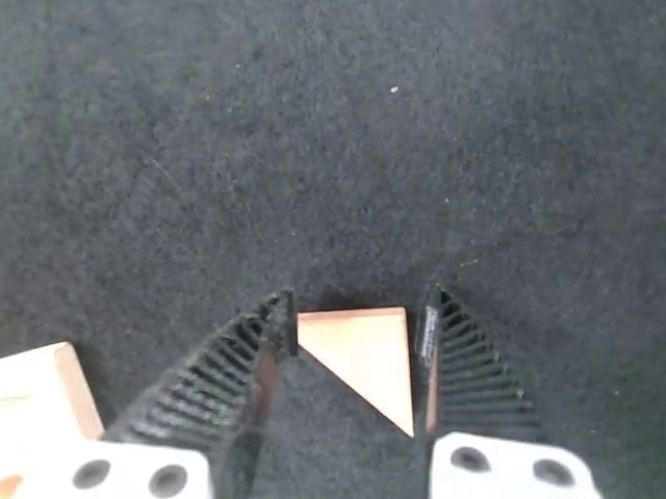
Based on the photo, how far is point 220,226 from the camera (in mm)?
133

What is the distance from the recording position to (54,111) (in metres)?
0.13

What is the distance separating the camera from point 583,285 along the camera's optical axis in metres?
0.12

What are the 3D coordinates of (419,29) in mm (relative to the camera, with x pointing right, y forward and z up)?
(24, 121, 54)

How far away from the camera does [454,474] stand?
0.07 metres

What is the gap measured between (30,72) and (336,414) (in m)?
0.13

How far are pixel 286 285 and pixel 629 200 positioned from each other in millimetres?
92

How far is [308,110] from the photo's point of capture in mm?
126

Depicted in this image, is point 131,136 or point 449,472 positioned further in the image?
point 131,136

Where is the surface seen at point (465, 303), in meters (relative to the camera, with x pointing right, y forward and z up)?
(0.038, 0.129, -0.017)

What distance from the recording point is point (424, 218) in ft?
0.42

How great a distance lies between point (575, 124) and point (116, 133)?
12.2cm

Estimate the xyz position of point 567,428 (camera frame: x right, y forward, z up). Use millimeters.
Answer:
(66, 131, -51)

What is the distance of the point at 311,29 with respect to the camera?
123 millimetres

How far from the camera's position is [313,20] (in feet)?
0.40

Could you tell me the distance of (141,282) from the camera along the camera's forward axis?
137 mm

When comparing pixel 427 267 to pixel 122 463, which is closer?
pixel 122 463

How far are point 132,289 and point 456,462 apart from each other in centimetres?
10.1

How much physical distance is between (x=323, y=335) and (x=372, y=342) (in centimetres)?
1.4

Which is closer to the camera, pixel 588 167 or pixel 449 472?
pixel 449 472

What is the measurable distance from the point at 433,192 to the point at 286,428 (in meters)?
0.08
